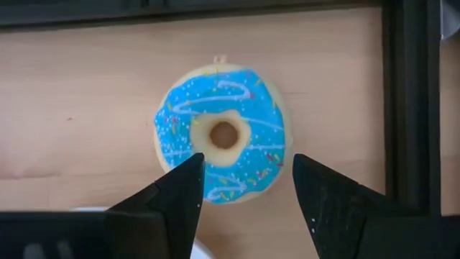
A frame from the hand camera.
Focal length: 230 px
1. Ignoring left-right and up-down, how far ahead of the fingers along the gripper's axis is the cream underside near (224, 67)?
35mm.
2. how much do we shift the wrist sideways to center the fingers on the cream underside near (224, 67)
Left by 14mm.
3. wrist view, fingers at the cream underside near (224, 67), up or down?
Up.
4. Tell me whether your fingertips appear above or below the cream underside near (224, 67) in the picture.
Below.
